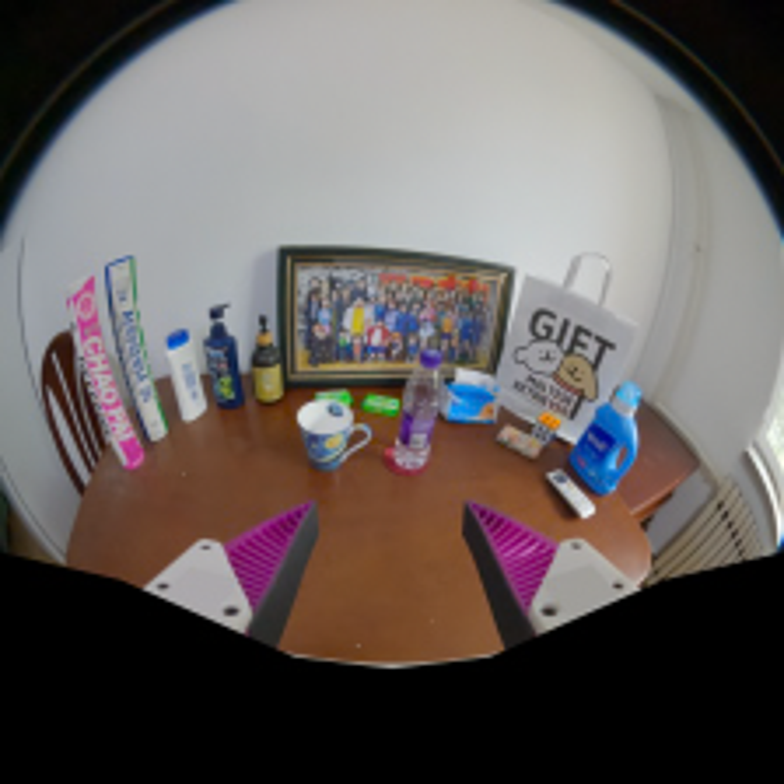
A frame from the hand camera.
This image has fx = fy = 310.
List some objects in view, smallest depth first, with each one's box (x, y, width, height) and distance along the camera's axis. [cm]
1. purple plastic bottle: [396, 350, 45, 119]; 47.2 cm
2. blue detergent bottle: [570, 382, 70, 112]; 51.1 cm
3. white remote control: [546, 469, 49, 49]; 54.7 cm
4. white blue mug: [298, 399, 73, 73]; 54.8 cm
5. dark blue pump bottle: [203, 304, 42, 106]; 55.7 cm
6. white gift bag: [497, 252, 140, 189]; 61.7 cm
7. blue tissue pack: [441, 371, 59, 53]; 68.9 cm
8. small green box: [360, 396, 39, 20]; 69.7 cm
9. framed group photo: [276, 245, 238, 140]; 71.0 cm

